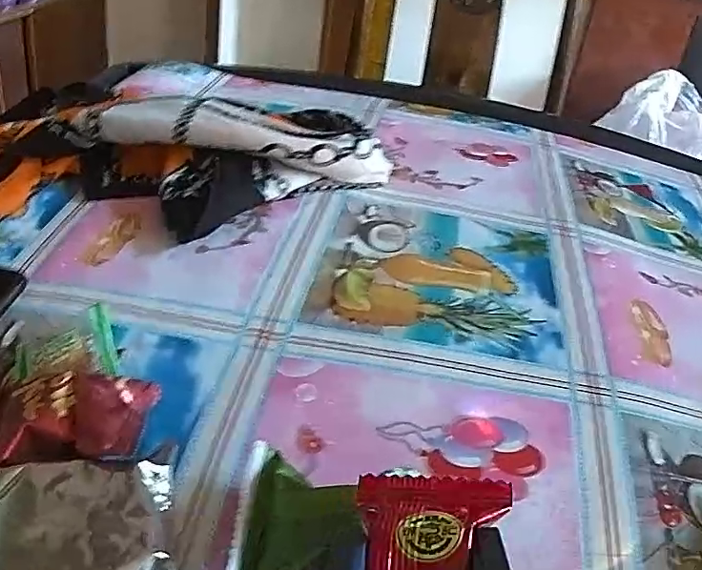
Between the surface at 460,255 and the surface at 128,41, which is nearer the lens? surface at 460,255
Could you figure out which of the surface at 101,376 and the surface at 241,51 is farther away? surface at 241,51
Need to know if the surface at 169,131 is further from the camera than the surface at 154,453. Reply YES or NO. YES
